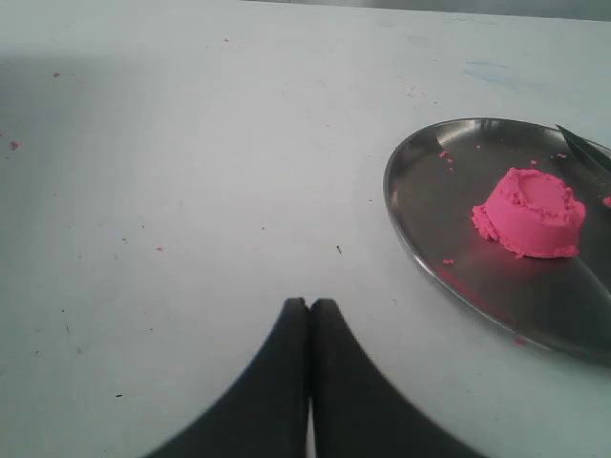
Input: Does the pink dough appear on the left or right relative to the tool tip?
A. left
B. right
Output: B
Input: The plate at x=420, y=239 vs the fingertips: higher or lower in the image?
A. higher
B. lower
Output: A
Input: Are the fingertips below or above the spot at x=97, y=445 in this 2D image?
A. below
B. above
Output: B
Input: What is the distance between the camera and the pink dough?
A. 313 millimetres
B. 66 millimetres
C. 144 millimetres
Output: A
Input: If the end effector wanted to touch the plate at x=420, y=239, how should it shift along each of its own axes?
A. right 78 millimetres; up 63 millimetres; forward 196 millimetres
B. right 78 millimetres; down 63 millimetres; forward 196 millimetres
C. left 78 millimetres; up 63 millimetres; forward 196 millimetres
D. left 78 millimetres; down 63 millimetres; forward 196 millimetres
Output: B
